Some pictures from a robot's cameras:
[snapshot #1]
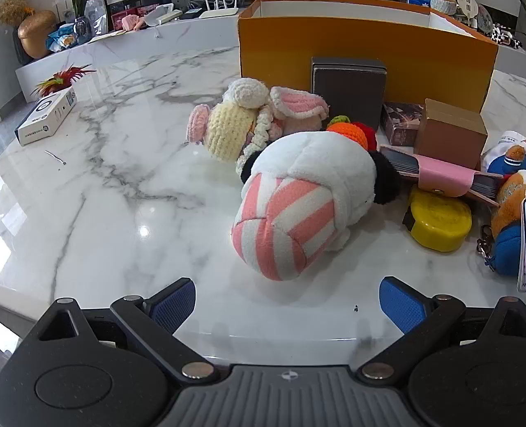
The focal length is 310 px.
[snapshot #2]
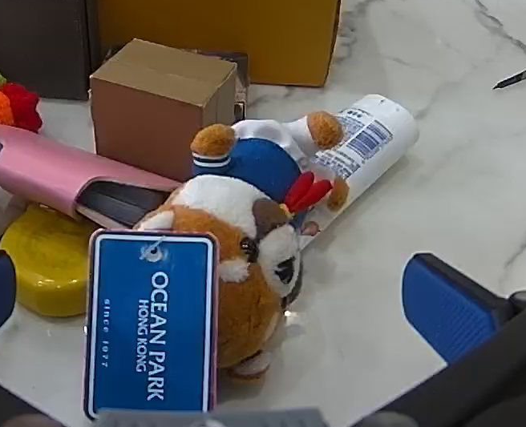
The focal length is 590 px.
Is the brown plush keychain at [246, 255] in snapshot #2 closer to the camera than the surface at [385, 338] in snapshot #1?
no

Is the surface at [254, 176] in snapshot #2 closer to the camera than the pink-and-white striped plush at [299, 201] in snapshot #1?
no

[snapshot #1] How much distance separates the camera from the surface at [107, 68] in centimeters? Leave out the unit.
56.2

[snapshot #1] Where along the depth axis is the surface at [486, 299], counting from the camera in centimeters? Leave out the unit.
16.2

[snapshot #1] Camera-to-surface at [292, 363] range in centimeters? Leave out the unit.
15.5

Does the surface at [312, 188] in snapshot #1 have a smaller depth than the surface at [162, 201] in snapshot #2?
yes

